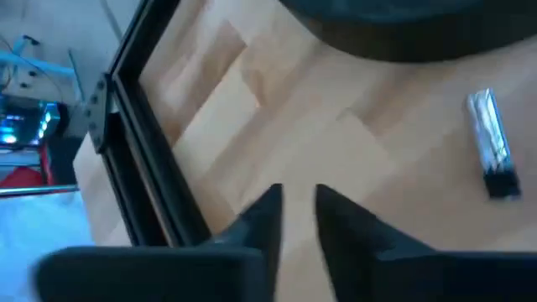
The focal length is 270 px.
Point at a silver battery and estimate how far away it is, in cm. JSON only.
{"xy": [492, 155], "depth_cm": 10.9}
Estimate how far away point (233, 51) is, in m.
0.204
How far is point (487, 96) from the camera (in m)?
0.111
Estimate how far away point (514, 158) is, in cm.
10.6
